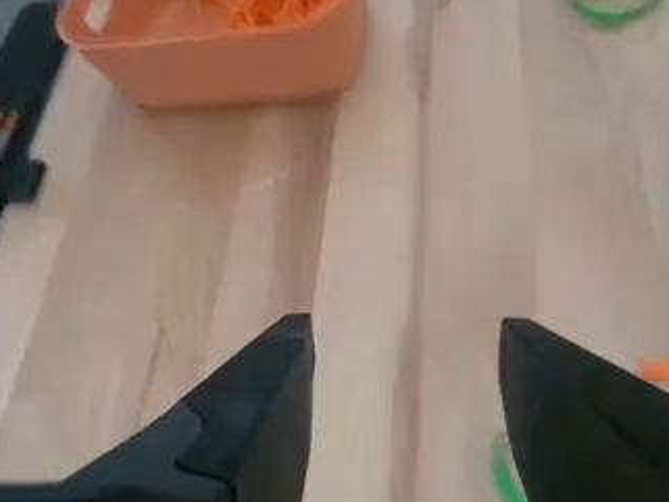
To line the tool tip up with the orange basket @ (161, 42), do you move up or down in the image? Up.
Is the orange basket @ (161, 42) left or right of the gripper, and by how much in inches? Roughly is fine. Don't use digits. Left by four inches.
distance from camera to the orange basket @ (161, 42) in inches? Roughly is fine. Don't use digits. Twelve inches.
